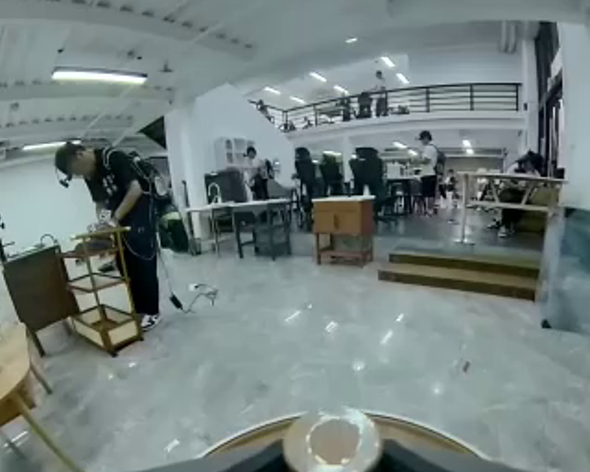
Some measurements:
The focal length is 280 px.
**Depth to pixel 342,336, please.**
That's 156.3 centimetres.

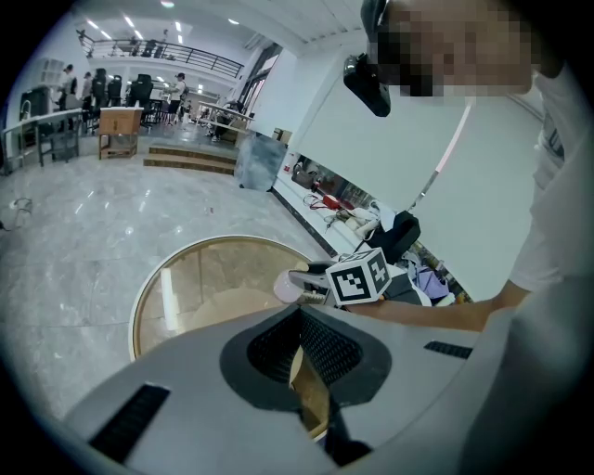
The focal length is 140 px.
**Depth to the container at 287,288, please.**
That's 33.0 centimetres.

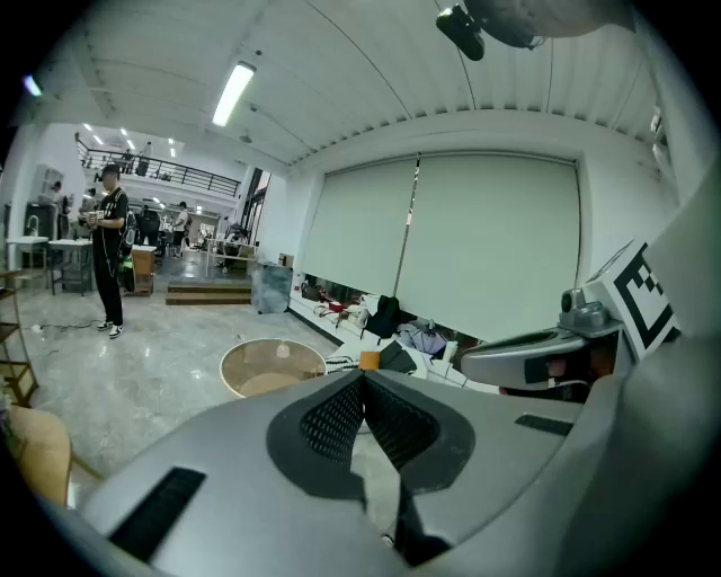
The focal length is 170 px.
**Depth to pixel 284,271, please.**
That's 264.2 centimetres.

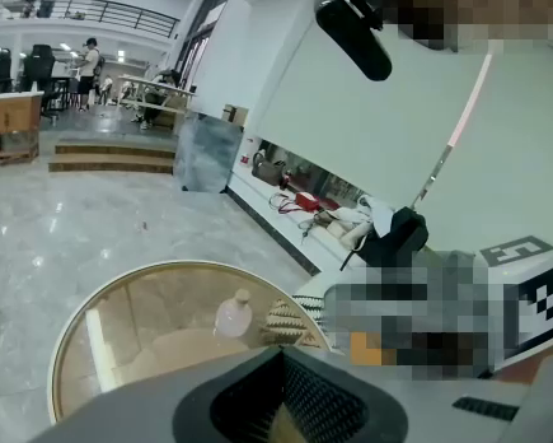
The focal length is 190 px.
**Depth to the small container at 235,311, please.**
That's 35.6 centimetres.

